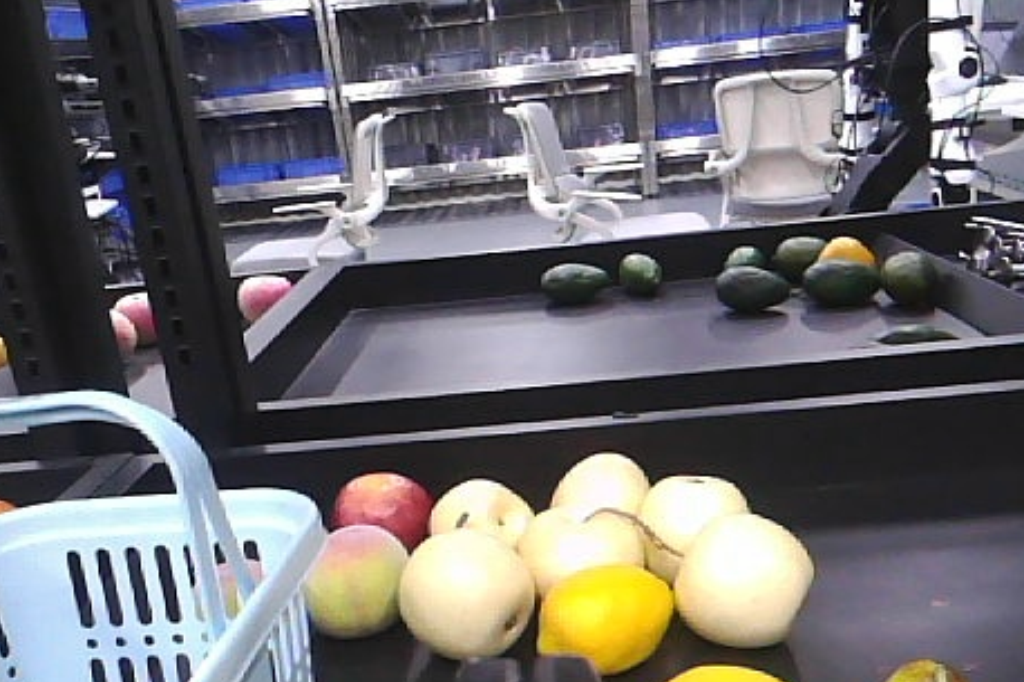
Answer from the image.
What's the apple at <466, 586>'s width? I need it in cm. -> 8.4 cm.
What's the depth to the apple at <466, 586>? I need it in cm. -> 66.7 cm.
